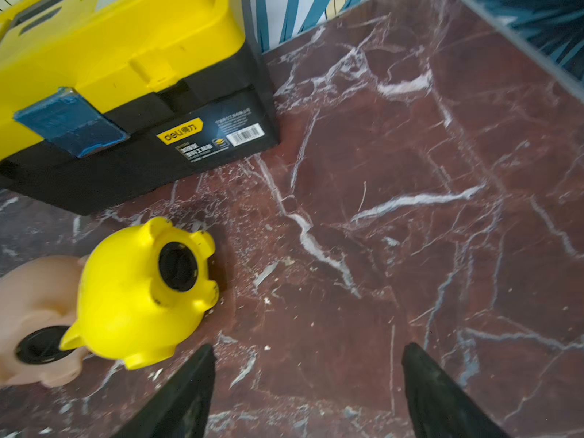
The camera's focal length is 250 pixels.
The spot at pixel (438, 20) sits 322 mm from the camera.
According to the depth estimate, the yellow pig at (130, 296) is 200 mm from the camera.
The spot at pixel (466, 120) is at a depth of 257 mm.
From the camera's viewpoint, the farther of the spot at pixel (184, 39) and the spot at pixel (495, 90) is the spot at pixel (495, 90).
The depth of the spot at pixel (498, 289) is 195 mm.
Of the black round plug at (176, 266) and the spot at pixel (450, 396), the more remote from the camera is the black round plug at (176, 266).
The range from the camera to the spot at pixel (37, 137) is 249 mm.
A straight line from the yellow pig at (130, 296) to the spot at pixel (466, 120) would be 357 mm long.
